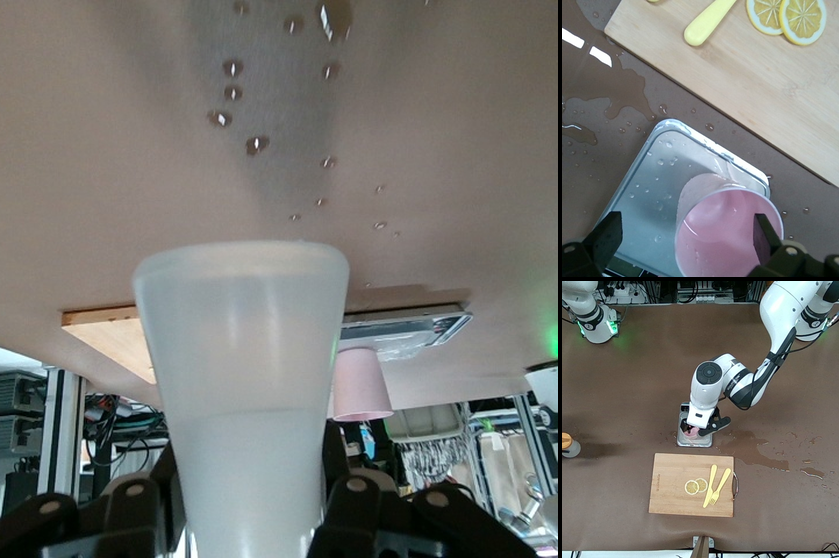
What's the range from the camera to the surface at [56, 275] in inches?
15.8
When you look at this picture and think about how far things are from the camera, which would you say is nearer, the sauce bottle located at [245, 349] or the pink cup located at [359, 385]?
sauce bottle
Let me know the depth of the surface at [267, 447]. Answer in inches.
4.7
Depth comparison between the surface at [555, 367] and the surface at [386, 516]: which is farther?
surface at [555, 367]
